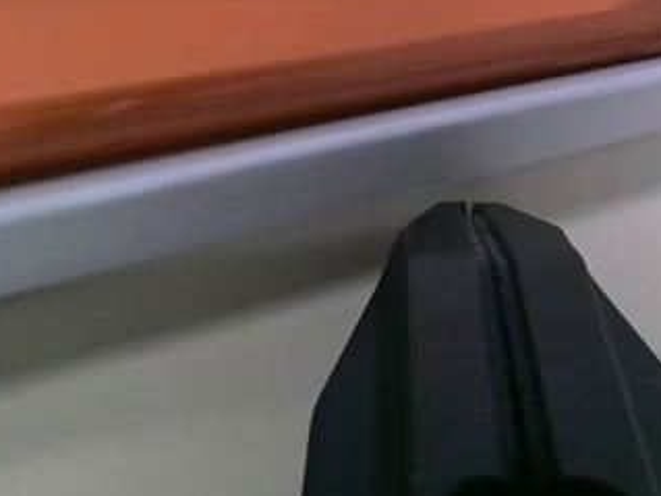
At what distance from the camera does point (32, 196) appear?
=> Somewhere near 75 mm.
I need to know which of point (649, 411) and point (119, 316) is farther from the camera.
=> Point (119, 316) is the more distant one.
Q: distance between point (649, 411) and point (510, 115)?
=> Looks like 45 mm.
Estimate how far point (533, 86) lies from point (119, 316) in the physical scene.
=> 58 mm
Please tell me the depth of point (533, 86) as seen from the camera.
=> Around 102 mm.
